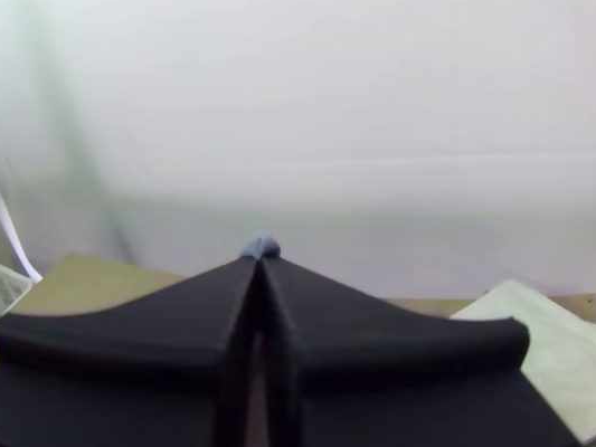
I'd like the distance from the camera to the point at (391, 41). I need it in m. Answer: 0.499 metres
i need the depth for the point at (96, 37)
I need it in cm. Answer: 60.1 centimetres
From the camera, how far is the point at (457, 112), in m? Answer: 0.533 metres
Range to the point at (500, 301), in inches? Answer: 19.8 inches
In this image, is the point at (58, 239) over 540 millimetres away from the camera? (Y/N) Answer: Y
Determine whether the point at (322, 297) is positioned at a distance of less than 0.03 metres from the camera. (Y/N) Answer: N
